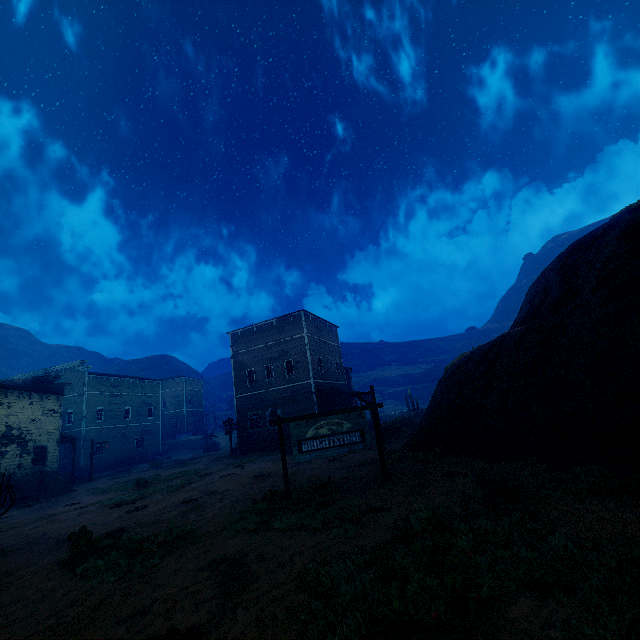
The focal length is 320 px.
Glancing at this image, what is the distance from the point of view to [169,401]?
60312mm

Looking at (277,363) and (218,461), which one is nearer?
(218,461)

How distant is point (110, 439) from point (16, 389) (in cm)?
2013

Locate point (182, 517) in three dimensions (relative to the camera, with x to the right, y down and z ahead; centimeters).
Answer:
(-385, 553, 896)

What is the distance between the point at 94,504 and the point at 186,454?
3595 centimetres

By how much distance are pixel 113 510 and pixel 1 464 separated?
15.6 metres

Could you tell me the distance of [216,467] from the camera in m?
20.7

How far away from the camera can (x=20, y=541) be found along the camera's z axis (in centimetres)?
915

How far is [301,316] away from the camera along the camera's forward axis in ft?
91.6

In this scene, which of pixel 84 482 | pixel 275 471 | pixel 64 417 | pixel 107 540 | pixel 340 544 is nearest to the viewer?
pixel 340 544

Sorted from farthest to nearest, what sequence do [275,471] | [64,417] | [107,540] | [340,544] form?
[64,417] > [275,471] > [107,540] > [340,544]

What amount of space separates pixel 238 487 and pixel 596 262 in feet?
46.9

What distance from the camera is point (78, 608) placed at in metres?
4.55

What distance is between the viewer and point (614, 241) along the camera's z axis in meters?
8.77

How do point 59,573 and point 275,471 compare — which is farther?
point 275,471

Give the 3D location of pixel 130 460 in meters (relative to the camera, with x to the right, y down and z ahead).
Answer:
(-24.28, 18.00, 41.00)

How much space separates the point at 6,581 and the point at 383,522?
23.9 feet

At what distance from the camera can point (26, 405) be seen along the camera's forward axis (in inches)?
899

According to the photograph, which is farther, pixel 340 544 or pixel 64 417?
pixel 64 417

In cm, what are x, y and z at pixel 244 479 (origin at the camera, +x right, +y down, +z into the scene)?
(-323, 681, 1367)

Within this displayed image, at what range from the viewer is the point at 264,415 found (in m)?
27.5

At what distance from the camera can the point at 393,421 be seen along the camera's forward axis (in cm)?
2044

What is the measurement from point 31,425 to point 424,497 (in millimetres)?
28369
